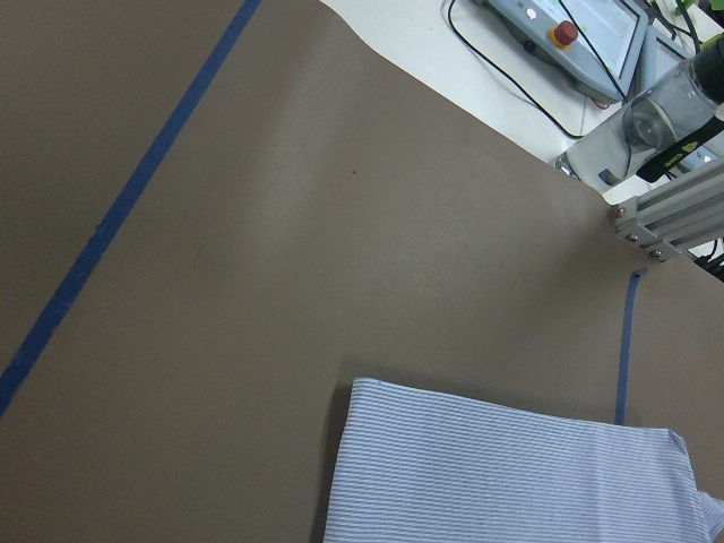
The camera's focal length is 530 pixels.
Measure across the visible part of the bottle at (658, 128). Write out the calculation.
Real span: about 6.3 cm
Endpoints: (636, 98), (672, 146)
Span in the image = sqrt((672 - 636)^2 + (146 - 98)^2) = 60 px
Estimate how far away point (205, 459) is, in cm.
28.2
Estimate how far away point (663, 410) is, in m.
0.45
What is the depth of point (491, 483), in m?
0.35
